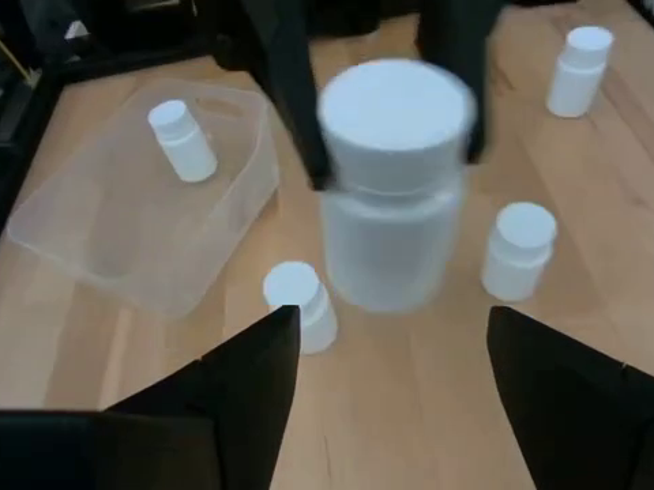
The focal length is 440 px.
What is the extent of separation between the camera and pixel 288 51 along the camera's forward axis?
118 millimetres

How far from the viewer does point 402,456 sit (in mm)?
274

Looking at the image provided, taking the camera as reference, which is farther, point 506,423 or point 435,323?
point 435,323

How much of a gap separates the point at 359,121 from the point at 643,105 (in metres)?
0.432

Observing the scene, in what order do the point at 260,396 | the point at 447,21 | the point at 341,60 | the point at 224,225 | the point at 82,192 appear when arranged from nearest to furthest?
1. the point at 260,396
2. the point at 447,21
3. the point at 224,225
4. the point at 82,192
5. the point at 341,60

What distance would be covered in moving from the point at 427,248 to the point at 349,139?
0.038 m

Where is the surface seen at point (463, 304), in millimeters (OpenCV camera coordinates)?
(102, 44, 325)

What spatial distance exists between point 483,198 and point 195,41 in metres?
0.432

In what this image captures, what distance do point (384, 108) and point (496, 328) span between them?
5.8 cm

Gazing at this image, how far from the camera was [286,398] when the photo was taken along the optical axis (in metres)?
0.092

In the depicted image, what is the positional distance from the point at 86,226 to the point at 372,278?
357 millimetres

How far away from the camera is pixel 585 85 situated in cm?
38.3

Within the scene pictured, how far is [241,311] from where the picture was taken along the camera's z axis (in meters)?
0.355

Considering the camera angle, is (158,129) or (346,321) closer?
(346,321)

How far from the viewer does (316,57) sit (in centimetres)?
53.8

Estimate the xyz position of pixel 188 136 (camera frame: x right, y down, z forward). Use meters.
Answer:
(-0.125, -0.098, 0.402)

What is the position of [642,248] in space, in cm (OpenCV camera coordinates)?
(23.9, 0.3, 32.4)

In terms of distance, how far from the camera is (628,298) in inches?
11.98

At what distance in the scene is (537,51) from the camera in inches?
18.74

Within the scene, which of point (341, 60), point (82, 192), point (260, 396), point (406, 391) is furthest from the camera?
point (341, 60)

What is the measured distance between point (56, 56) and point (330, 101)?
0.659 metres

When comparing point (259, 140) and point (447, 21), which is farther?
point (259, 140)

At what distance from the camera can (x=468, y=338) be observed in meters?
0.309
